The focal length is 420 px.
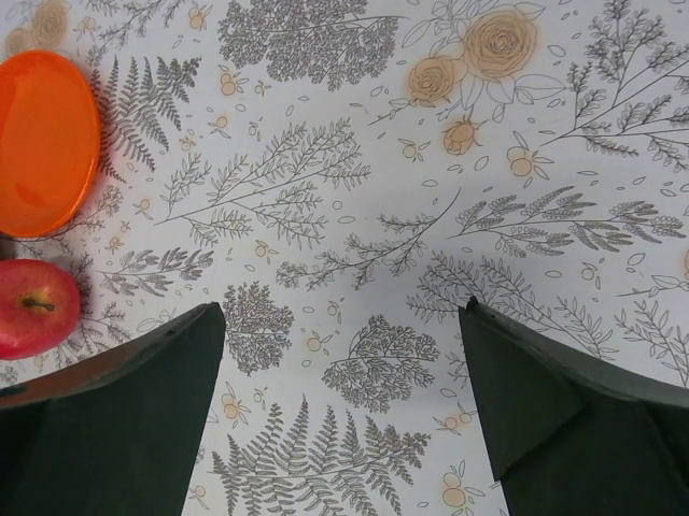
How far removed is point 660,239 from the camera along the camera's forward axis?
0.207 m

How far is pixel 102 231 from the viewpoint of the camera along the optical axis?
1.082ft

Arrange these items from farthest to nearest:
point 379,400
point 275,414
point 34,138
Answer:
1. point 34,138
2. point 275,414
3. point 379,400

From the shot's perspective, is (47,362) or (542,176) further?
(47,362)

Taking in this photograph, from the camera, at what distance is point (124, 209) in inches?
12.69

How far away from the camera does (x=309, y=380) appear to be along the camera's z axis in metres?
0.270

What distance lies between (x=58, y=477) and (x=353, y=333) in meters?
0.201

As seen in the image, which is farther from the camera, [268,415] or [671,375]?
[268,415]

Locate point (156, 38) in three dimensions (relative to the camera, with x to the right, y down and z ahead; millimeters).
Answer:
(-142, -170, 313)

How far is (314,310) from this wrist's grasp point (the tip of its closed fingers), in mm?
121

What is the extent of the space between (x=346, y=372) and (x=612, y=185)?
18.0 centimetres

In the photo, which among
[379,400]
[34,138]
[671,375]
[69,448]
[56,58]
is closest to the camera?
[69,448]

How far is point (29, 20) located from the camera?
359 millimetres

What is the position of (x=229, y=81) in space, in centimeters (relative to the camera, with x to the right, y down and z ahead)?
(-8.1, -12.8, 29.1)

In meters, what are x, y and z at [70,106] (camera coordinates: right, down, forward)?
(-0.221, -0.126, 0.335)

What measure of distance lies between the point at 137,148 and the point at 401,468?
29.3 centimetres

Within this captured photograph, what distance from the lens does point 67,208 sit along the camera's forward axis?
32.4 cm

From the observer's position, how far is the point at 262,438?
281 millimetres

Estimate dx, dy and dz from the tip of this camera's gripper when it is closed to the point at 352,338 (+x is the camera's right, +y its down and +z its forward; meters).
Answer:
(0.006, 0.028, 0.111)

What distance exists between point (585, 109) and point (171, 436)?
0.783 ft

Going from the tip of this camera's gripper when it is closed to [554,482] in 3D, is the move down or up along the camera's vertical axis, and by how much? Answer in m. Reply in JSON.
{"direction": "down", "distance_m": 0.026}

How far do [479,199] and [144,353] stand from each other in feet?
0.635

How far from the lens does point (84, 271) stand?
0.336 m

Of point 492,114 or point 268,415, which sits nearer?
point 492,114

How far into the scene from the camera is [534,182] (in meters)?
0.226

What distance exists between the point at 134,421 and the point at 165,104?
0.284 metres

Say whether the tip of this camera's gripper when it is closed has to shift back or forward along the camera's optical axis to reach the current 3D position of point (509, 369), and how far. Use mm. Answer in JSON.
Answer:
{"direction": "back", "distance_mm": 46}
